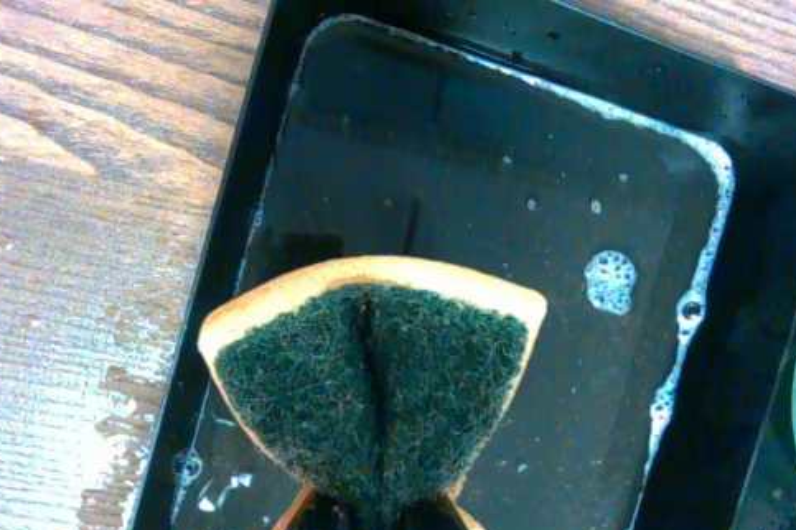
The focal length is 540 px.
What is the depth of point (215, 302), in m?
0.169
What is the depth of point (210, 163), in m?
0.182
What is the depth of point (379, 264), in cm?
8.9
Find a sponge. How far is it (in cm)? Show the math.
Pixel: (368, 353)
Opposite edges: (277, 462), (498, 280)
Span in pixels = sqrt((498 - 277)^2 + (462 - 280)^2) = 286 px
Physical span ≈ 4.5 cm
Distance = focal length * physical span / span in pixels = 540 * 4.5 / 286 = 8.5 cm
